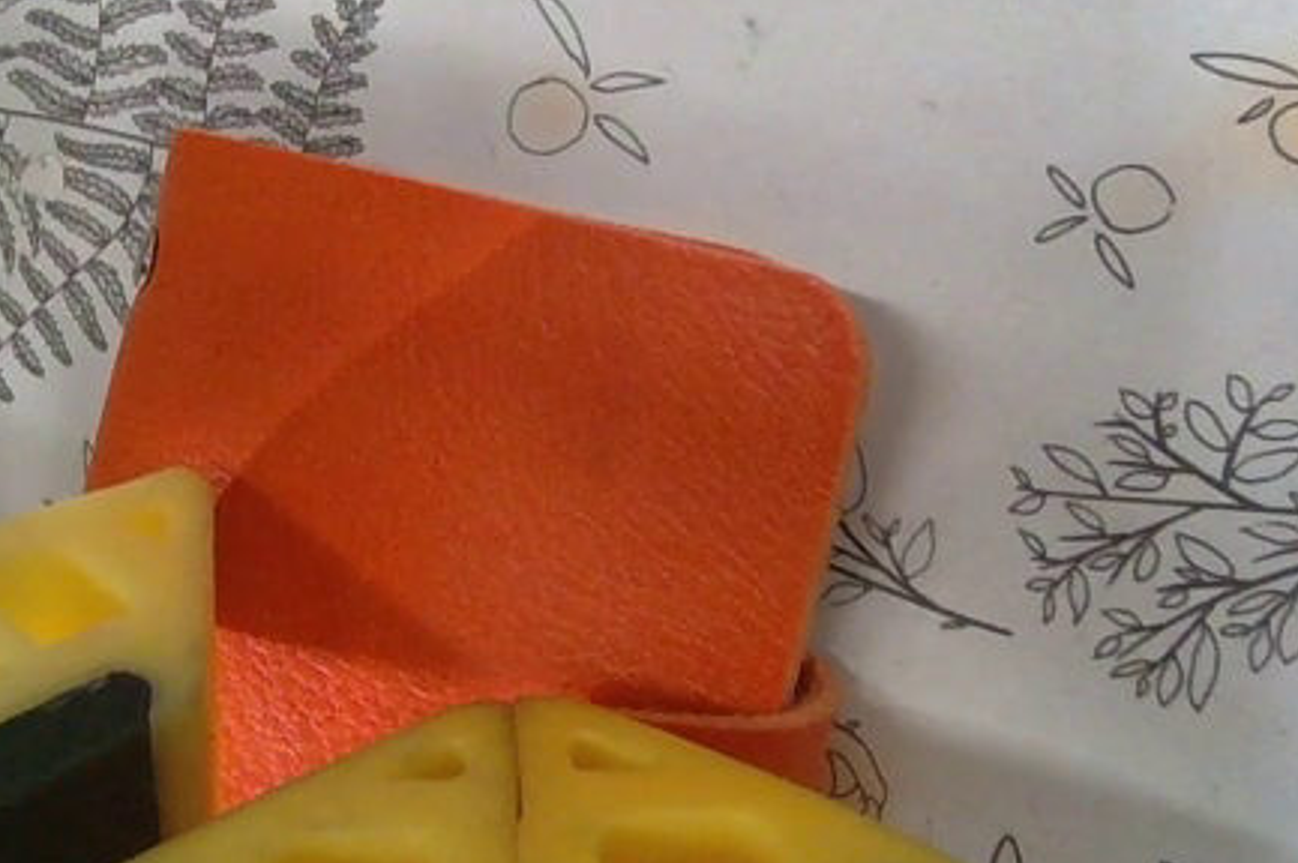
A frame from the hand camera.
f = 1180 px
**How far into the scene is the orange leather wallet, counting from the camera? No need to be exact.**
4 inches

